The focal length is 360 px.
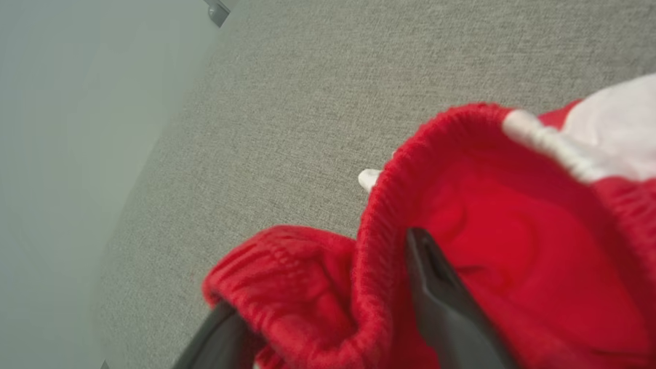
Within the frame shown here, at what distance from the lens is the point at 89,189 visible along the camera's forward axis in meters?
0.58

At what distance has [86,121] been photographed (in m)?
0.62

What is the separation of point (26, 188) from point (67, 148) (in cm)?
9.0

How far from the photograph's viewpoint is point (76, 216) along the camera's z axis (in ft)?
1.88

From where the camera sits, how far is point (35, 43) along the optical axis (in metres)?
0.57

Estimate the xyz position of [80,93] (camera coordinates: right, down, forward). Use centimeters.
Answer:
(-42.7, -15.7, 62.1)

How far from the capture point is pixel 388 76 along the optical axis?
0.22m

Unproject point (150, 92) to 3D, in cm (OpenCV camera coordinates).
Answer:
(-33.4, -17.2, 68.3)

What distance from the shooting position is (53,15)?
22.75 inches

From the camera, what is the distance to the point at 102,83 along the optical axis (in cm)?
63.9

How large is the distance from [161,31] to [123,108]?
0.16 meters

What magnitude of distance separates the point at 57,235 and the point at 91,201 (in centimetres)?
7.1

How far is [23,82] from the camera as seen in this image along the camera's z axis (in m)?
0.57

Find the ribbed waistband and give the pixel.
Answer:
[370, 256]
